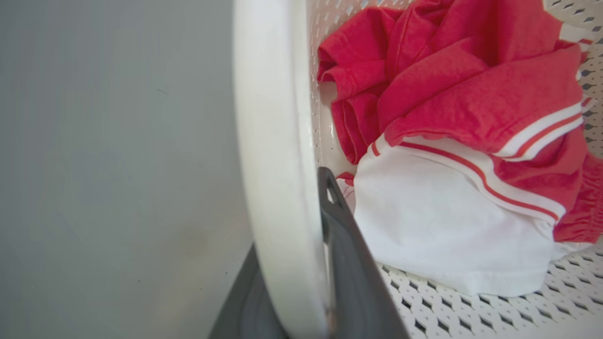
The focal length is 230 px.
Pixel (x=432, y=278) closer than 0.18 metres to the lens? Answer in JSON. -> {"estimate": true}
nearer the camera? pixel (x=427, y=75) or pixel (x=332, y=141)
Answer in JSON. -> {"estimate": "pixel (x=427, y=75)"}
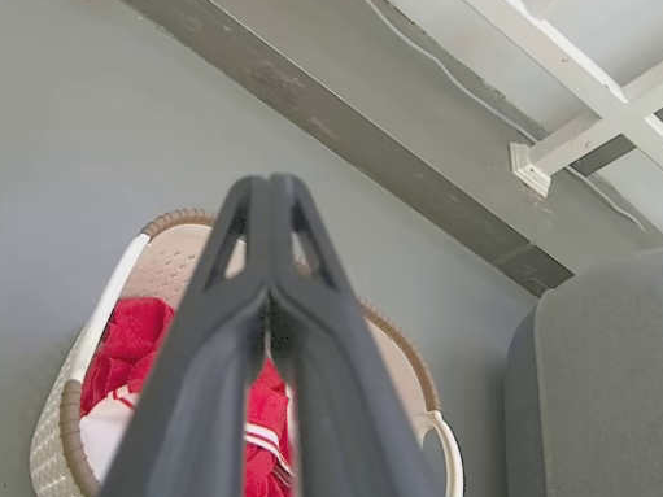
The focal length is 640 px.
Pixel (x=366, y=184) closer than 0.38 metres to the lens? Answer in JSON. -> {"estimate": false}
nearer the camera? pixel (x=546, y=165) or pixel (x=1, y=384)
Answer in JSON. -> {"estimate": "pixel (x=1, y=384)"}
